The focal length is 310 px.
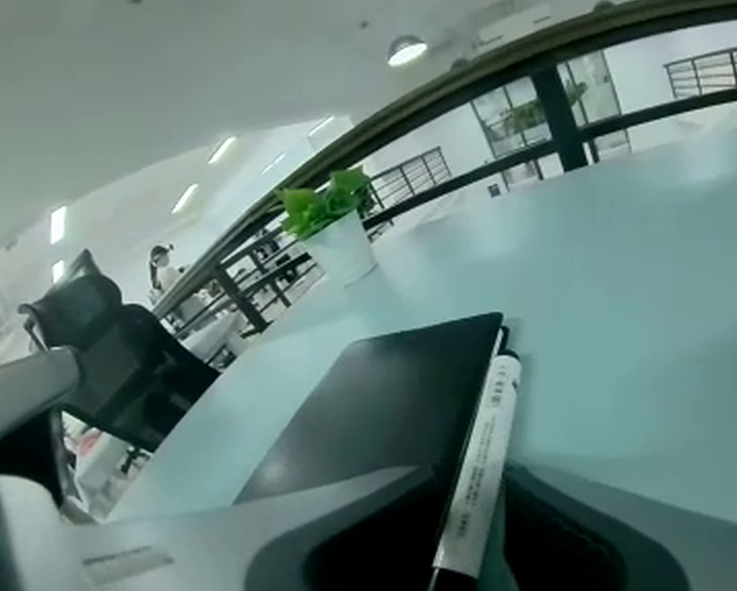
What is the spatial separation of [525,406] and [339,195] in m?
0.443

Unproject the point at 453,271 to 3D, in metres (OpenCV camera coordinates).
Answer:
(0.091, -0.027, 0.337)

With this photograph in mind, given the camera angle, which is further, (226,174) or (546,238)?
(226,174)

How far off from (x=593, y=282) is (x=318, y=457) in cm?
21.2

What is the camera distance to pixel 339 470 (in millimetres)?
159

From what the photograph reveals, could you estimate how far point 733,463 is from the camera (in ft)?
0.154

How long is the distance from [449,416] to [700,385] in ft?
0.381

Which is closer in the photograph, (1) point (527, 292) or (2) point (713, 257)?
(2) point (713, 257)

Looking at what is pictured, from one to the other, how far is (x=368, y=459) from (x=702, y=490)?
0.147m

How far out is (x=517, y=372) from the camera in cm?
14.5

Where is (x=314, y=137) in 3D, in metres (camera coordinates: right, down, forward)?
(-1.114, -2.935, 5.840)

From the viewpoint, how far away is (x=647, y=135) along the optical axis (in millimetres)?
4134

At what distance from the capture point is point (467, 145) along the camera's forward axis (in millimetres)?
6593

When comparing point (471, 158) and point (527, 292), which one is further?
point (471, 158)

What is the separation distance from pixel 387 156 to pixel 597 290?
631.6 centimetres

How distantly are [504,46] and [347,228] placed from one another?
1.655 ft

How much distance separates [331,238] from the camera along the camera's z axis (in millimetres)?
502

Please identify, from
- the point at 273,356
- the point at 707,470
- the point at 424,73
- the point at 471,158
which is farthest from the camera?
the point at 471,158

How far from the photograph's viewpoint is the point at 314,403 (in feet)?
0.766

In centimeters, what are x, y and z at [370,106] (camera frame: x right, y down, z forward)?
(-11.9, -330.1, 524.3)

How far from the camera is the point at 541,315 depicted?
0.597 feet

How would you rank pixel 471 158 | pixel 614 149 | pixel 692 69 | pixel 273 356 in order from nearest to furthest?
pixel 273 356 < pixel 692 69 < pixel 614 149 < pixel 471 158

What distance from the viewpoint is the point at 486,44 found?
4.695 meters
